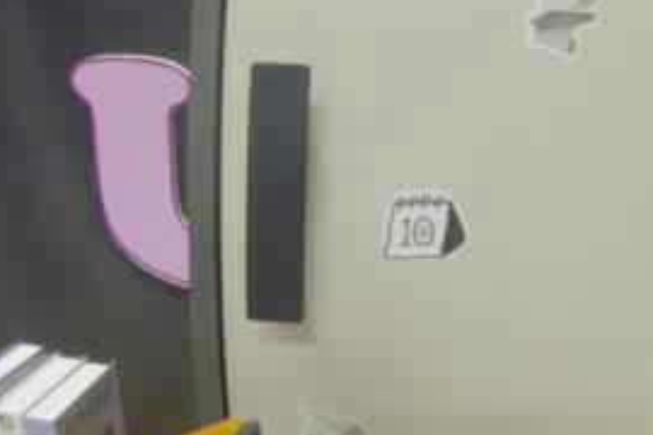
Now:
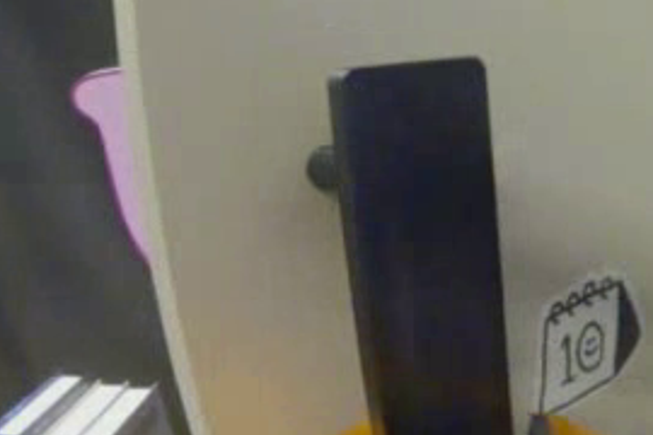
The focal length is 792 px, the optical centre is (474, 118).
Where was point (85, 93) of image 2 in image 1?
[84, 75]
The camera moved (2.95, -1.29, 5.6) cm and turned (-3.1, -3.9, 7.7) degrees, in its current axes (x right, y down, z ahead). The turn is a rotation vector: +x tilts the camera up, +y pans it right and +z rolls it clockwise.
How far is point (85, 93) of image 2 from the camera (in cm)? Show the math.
In image 1: (84, 75)
Lens distortion: too large to triangulate
Depth ≈ 77.3 cm
